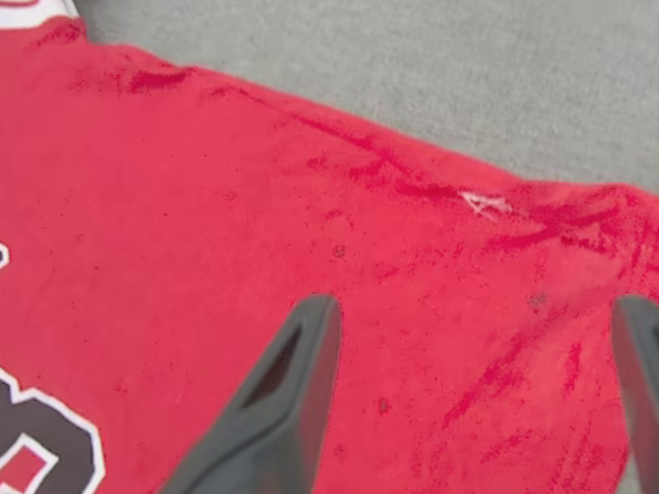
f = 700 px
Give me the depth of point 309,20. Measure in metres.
It's about 0.334 m away.
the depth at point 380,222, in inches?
Maybe 10.0 in.
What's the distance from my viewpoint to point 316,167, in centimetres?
It's about 27.4 cm away.
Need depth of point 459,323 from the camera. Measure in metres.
Roughly 0.227 m.
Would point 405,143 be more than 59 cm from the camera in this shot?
no
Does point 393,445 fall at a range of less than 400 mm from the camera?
yes
